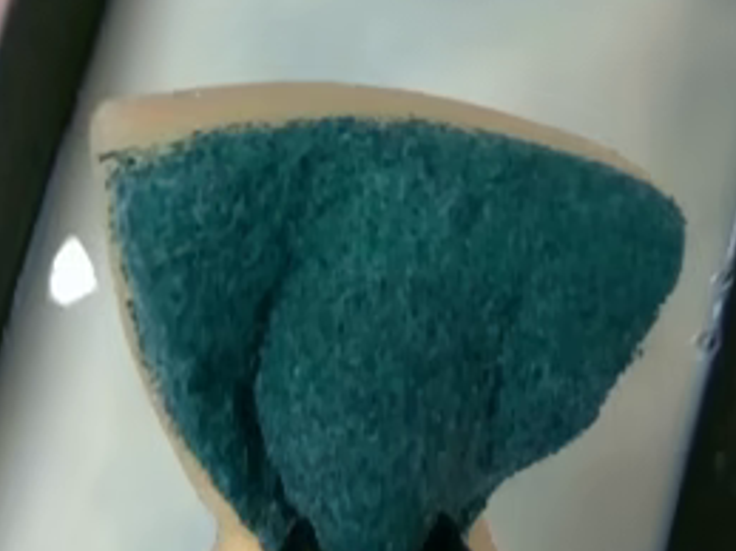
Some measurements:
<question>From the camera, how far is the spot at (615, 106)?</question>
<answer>Around 24 centimeters.</answer>
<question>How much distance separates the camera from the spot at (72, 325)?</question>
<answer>Around 23 centimeters.</answer>
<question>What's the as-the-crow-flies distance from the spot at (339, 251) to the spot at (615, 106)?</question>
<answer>Around 16 centimeters.</answer>
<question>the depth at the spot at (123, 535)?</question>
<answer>Around 23 centimeters.</answer>
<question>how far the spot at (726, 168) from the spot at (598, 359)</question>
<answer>Around 15 centimeters.</answer>
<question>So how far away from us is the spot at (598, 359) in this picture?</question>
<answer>Around 10 centimeters.</answer>
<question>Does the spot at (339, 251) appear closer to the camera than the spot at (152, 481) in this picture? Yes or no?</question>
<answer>Yes.</answer>
